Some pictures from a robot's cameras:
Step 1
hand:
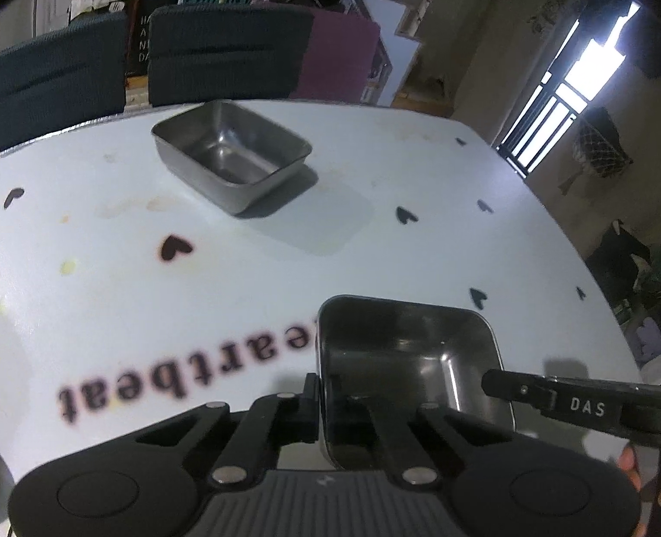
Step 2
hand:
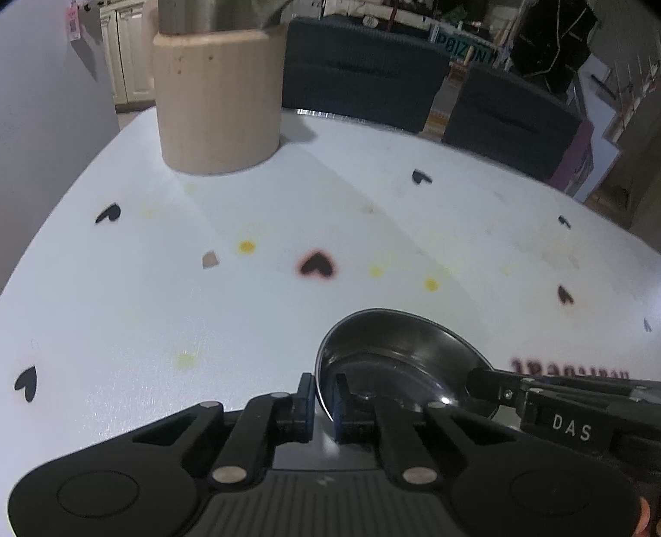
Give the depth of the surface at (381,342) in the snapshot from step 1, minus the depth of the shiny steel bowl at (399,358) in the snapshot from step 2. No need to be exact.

44 mm

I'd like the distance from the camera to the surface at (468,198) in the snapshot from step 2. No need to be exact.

385 mm

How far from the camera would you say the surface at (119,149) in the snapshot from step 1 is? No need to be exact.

289 mm

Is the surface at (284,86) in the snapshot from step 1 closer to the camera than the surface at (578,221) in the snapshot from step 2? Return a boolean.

false

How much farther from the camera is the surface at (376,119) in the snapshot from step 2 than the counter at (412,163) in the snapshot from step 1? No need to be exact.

363 mm

